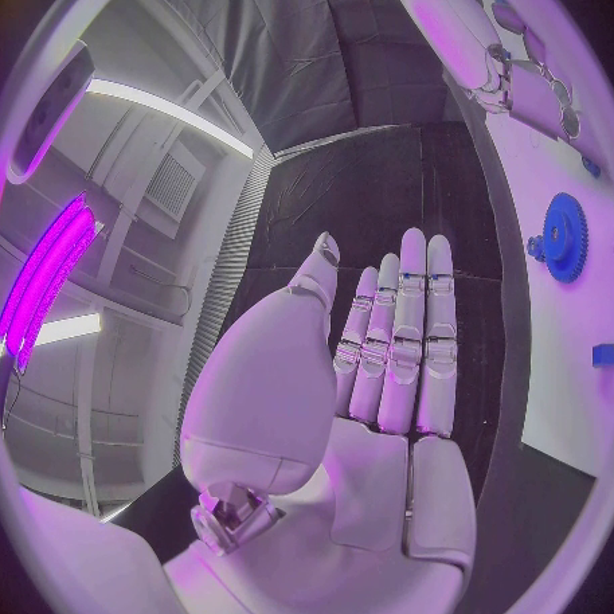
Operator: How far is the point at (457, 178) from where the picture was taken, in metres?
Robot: 0.558 m.
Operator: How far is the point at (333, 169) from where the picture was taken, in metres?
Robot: 0.956 m.
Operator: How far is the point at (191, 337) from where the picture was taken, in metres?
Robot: 1.436 m.
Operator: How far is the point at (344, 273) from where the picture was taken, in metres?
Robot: 0.770 m.
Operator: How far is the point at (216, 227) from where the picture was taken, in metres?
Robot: 1.648 m.
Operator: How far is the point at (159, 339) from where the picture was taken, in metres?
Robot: 1.503 m.
